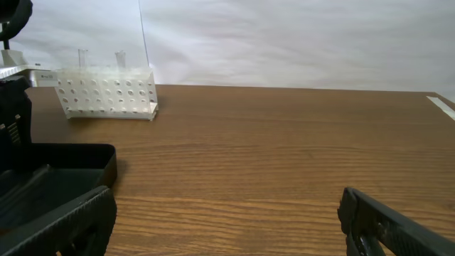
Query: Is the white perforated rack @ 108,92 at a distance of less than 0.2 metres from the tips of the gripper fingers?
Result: nope
